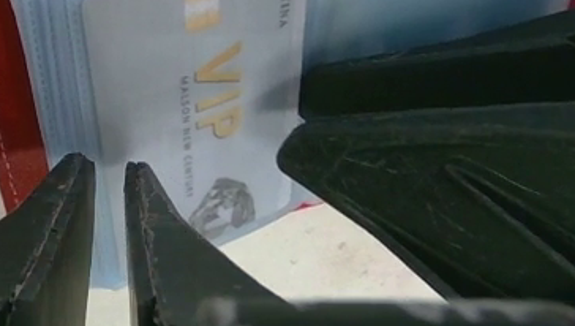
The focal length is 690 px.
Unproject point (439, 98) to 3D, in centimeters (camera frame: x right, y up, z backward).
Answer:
(3.6, 1.6, -18.0)

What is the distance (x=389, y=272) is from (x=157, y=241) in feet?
0.66

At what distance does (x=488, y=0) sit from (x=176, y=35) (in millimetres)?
87

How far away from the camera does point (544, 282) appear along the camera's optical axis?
0.524ft

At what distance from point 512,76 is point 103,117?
9.7cm

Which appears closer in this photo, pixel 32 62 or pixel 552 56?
pixel 32 62

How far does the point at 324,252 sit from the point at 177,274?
0.563 feet

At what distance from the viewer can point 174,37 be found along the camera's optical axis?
14.5cm

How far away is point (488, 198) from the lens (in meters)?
0.15

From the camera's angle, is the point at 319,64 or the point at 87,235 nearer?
the point at 87,235

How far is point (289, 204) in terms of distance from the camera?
20.4 cm

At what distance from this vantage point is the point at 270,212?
0.20 metres

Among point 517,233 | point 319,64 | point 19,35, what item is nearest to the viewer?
point 19,35

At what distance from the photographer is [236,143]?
0.18 m

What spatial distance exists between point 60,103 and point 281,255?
0.12 meters

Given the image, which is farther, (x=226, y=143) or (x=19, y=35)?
(x=226, y=143)

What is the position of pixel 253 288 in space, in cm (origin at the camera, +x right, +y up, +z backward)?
(-0.4, -1.5, -8.3)

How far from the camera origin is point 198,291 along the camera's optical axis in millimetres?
79

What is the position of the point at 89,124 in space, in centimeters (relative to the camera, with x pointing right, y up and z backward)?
(-4.3, 0.8, -14.6)

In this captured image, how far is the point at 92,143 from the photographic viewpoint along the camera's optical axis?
0.491ft

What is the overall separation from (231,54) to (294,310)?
128 mm

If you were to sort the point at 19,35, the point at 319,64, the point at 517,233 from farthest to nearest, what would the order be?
the point at 319,64, the point at 517,233, the point at 19,35

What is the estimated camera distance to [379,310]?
0.115 ft
